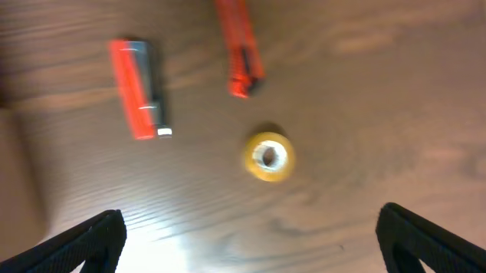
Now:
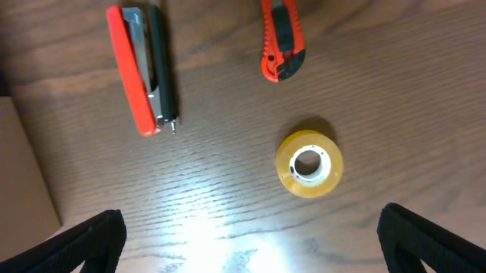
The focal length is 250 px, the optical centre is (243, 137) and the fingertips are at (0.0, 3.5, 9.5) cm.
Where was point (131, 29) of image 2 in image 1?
[136, 57]
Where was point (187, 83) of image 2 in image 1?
[173, 99]
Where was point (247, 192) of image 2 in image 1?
[223, 185]
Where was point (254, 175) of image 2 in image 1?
[228, 170]
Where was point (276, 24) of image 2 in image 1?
[242, 57]
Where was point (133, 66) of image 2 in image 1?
[136, 85]
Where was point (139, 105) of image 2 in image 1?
[138, 115]
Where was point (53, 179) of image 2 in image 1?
[45, 187]
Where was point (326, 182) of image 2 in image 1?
[284, 169]
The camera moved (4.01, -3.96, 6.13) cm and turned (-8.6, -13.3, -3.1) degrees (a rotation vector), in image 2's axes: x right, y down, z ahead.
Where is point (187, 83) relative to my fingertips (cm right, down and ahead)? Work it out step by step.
Same point in image 1: (173, 99)
Lens distortion: small
With the camera's turn undone = (173, 99) rotated by (8.6, 13.3, 3.1) degrees = (235, 59)
Parallax in x = 235 - 187 = 48 px
Pixels from centre = 235 - 243 = -8 px
Depth = (focal length * move right - pixels from centre * move ahead) / parallax = (250 * 4.01 - (-8) * 6.13) / 48 = (1002.5 - (-49.04)) / 48 = 1051.54 / 48 = 21.9 cm
Right of the camera = (x - centre x) * depth / focal length = (187 - 243) * 21.9 / 250 = -4.9 cm
Down from the camera = (y - centre y) * depth / focal length = (83 - 137) * 21.9 / 250 = -4.7 cm
Offset = (right, down, depth) - fingertips = (-4.9, -4.7, 21.9) - (0.0, 3.5, 9.5) = (-4.9, -8.2, 12.4) cm
Between the fingers? no
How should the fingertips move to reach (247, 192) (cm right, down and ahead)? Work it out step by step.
Same point in image 1: (223, 185)
Lens distortion: small
With the camera's turn undone = (223, 185) rotated by (8.6, 13.3, 3.1) degrees = (280, 147)
Parallax in y = 147 - 192 = -45 px
Pixels from centre = 147 - 137 = 10 px
Depth = (focal length * move down - pixels from centre * move ahead) / parallax = (250 * (-3.96) - 10 * 6.13) / (-45) = (-990 - 61.3) / (-45) = -1051.3 / (-45) = 23.4 cm
Right of the camera = (x - centre x) * depth / focal length = (247 - 243) * 23.4 / 250 = 0.4 cm
Down from the camera = (y - centre y) * depth / focal length = (192 - 137) * 23.4 / 250 = 5.1 cm
Offset = (right, down, depth) - fingertips = (0.4, 5.1, 23.4) - (0.0, 3.5, 9.5) = (0.4, 1.6, 13.9) cm
Between the fingers? no
